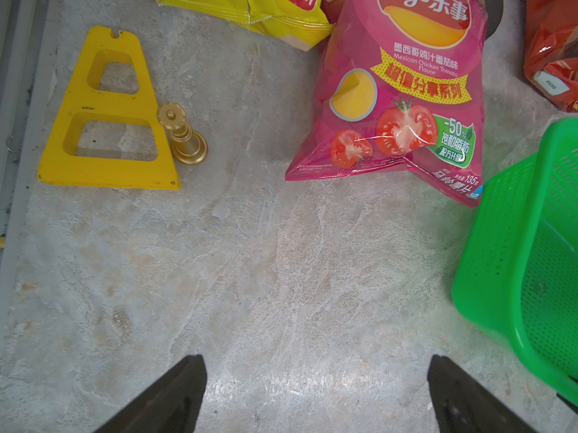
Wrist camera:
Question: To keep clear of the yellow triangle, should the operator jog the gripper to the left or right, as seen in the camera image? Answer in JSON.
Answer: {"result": "right"}

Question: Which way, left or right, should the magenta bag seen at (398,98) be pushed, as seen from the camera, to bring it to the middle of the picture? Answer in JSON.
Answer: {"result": "left"}

